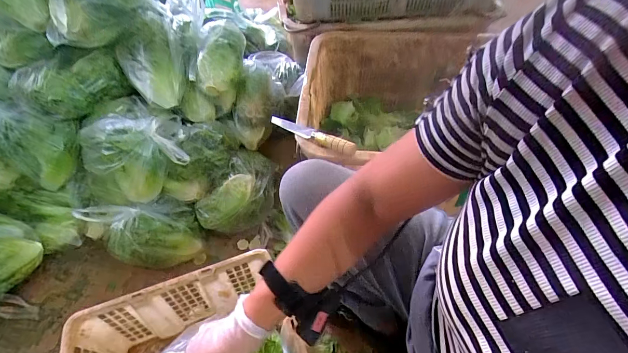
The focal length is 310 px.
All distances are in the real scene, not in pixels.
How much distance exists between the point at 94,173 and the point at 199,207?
24.6 centimetres

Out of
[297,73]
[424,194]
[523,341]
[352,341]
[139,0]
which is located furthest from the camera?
[297,73]

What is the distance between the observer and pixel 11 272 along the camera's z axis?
733 mm

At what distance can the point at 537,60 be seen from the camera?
205mm

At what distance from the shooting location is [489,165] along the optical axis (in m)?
0.25

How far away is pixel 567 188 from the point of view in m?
0.19

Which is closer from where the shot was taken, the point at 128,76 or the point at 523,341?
the point at 523,341

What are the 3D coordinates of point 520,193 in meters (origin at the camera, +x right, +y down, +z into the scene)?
(0.145, 0.012, 0.221)

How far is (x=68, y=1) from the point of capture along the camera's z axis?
0.70 meters

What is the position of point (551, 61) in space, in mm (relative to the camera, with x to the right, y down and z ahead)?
(151, -73, 200)

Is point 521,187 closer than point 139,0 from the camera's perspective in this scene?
Yes

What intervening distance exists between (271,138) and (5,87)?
0.63 meters

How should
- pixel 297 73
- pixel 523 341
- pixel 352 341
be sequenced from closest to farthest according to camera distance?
pixel 523 341
pixel 352 341
pixel 297 73

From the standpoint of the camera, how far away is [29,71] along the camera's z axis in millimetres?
711

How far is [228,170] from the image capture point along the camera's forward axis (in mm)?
804

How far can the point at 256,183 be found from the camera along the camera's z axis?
0.81 m

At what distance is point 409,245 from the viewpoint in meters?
0.48

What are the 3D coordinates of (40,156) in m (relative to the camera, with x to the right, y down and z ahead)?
(-0.654, -0.048, 0.753)

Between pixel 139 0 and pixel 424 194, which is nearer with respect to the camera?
pixel 424 194

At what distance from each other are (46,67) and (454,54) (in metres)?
1.03

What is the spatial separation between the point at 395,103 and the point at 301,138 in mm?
529

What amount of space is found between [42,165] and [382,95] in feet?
3.06

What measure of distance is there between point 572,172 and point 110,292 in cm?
94.3
